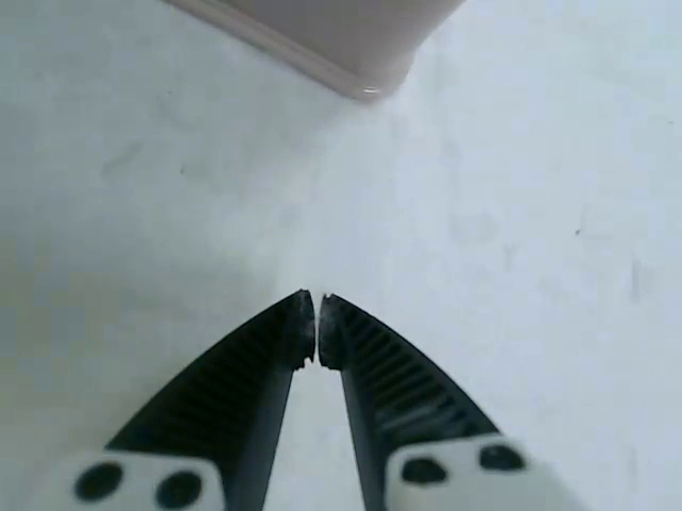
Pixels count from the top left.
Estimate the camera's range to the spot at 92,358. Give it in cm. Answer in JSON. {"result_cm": 13.7}
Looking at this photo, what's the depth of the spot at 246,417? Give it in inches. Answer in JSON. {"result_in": 3.6}
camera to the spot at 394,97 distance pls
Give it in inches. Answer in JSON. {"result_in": 7.2}
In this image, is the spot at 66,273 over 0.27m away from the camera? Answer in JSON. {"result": false}
